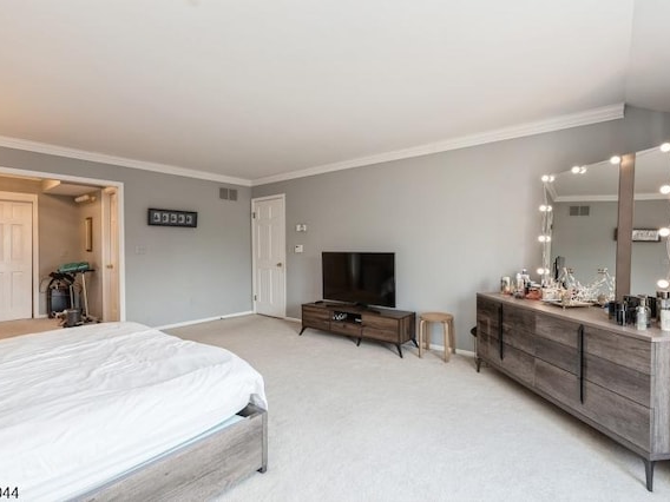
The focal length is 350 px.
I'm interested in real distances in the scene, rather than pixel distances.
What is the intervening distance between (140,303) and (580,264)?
5311 millimetres

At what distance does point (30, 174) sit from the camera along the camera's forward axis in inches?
163

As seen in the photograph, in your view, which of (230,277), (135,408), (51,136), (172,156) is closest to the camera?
(135,408)

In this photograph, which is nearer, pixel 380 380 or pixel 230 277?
pixel 380 380

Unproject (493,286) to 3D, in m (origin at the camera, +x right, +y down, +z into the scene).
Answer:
(1.73, 0.39, 3.84)

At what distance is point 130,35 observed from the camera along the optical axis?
6.62ft

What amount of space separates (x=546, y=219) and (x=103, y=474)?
3805mm

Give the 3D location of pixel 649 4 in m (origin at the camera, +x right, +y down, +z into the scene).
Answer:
(1.56, -1.23, 1.74)

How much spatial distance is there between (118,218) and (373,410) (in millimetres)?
4258

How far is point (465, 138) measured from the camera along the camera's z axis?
12.9ft

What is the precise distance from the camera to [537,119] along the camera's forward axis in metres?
3.39

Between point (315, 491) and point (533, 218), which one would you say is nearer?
point (315, 491)

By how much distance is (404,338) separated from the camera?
405 cm

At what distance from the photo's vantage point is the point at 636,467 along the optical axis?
81.0 inches

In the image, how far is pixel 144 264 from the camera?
5.06 m

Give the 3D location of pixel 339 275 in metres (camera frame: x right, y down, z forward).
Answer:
(0.05, 0.33, 4.80)

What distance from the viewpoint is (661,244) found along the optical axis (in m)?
2.41

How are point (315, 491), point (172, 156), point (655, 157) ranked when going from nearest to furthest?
1. point (315, 491)
2. point (655, 157)
3. point (172, 156)

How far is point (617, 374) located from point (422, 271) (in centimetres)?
242

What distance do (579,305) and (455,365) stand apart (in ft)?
4.55

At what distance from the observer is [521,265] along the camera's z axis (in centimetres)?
365

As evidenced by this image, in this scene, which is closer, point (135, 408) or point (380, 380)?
point (135, 408)

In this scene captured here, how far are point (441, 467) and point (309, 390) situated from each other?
4.41 ft
